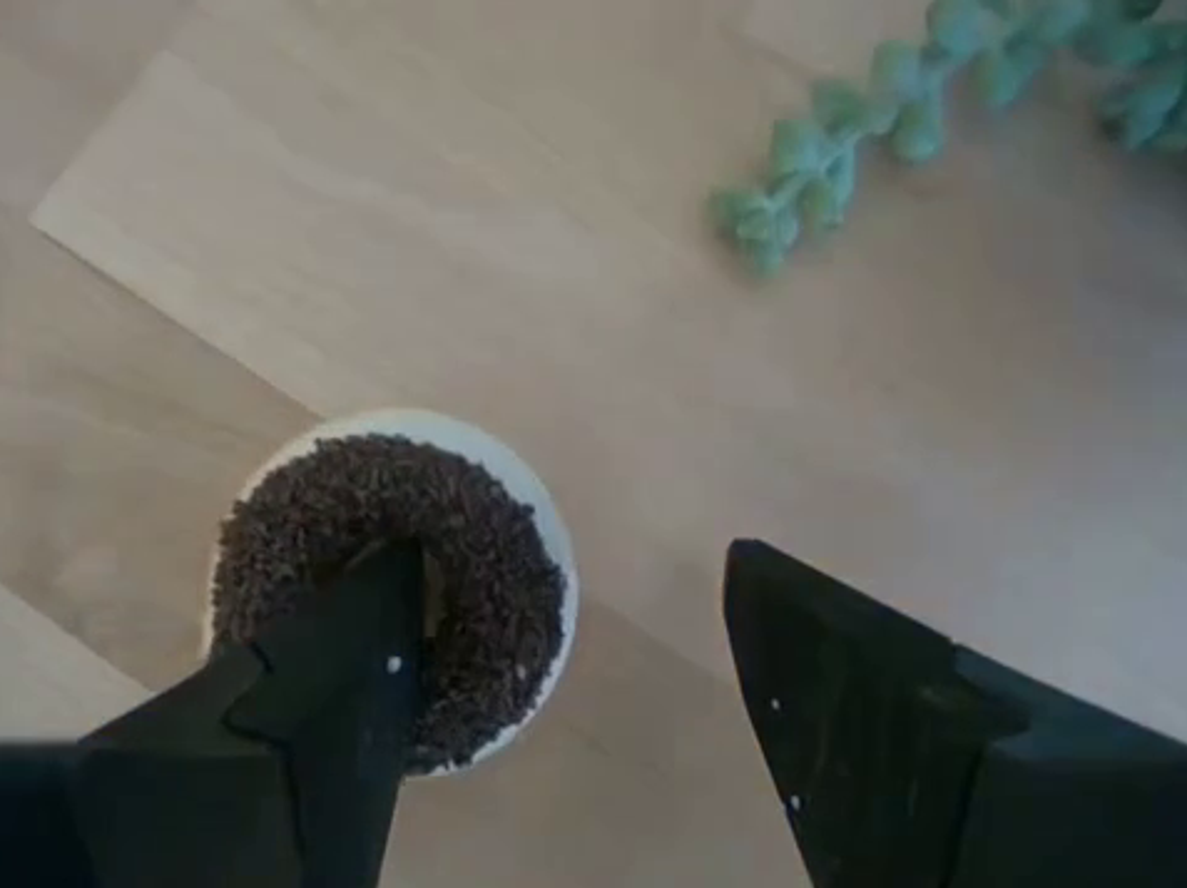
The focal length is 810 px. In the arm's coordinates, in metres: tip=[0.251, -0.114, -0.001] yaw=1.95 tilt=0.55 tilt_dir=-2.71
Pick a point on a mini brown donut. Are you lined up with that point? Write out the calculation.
Mini brown donut: pixel (506, 585)
Spot straight below the gripper: (584, 581)
Error right in the image: about -0.011 m
Error up in the image: about -0.001 m
Image right, in the arm's axes = (cos(yaw), sin(yaw)) = (cos(1.95), sin(1.95)) = (-0.370, 0.929)
Image up, in the arm's axes = (-sin(yaw), cos(yaw)) = (-0.929, -0.370)
Move = error right * image right + error up * image up = -0.011 * (-0.370, 0.929) + (-0.001) * (-0.929, -0.370) = (0.005, -0.010) m
Target = tip + move = (0.251, -0.114) + (0.005, -0.010) = (0.256, -0.124) m
Distance to move = sqrt(0.005^2 + (-0.010)^2) = 0.011 m
Lined up (within 0.02 m)? 0.011 < 0.02, so yes
